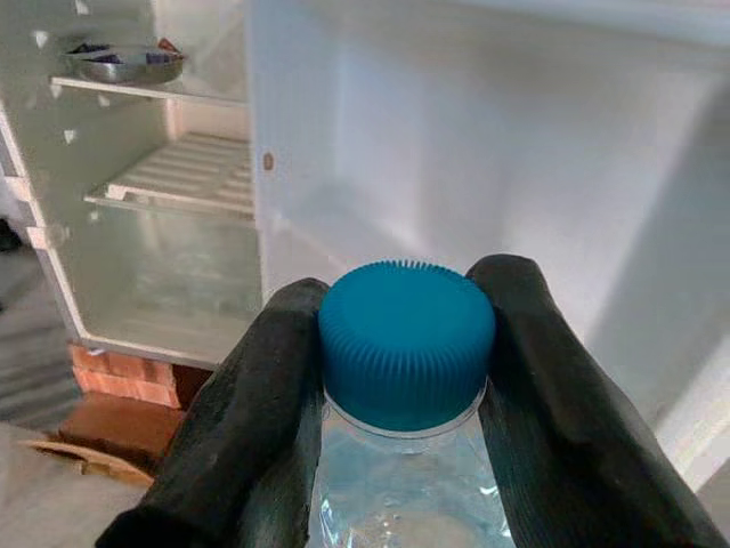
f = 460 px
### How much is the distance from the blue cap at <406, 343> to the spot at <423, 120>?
275 mm

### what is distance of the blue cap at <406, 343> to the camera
71 mm

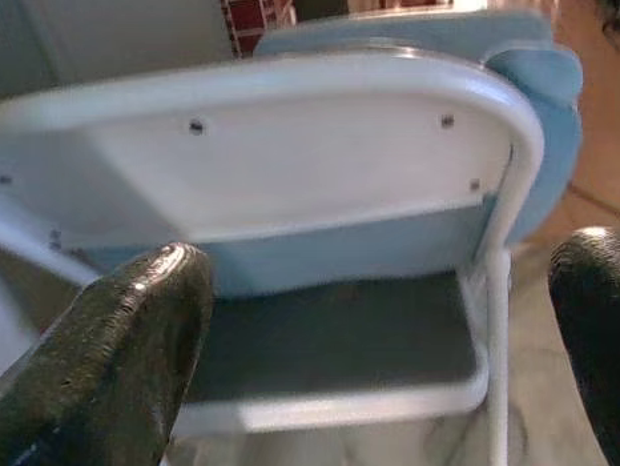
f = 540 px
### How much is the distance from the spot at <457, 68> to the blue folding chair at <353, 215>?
152 mm

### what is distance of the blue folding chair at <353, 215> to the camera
413 mm

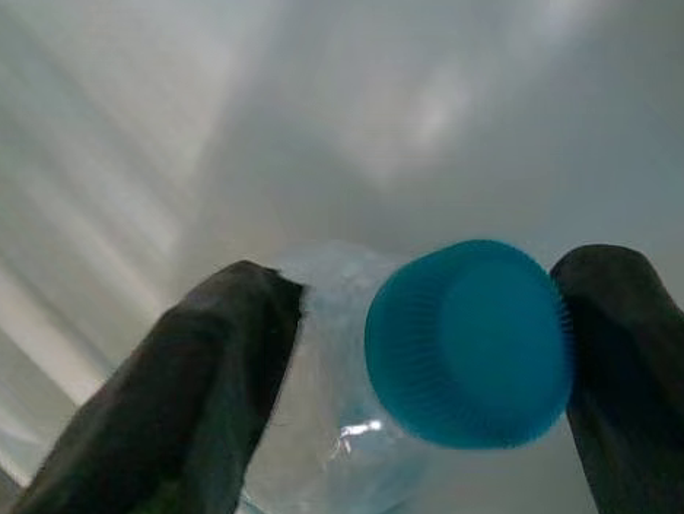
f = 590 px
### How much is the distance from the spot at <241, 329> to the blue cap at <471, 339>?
30 mm

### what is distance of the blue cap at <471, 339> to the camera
77 mm

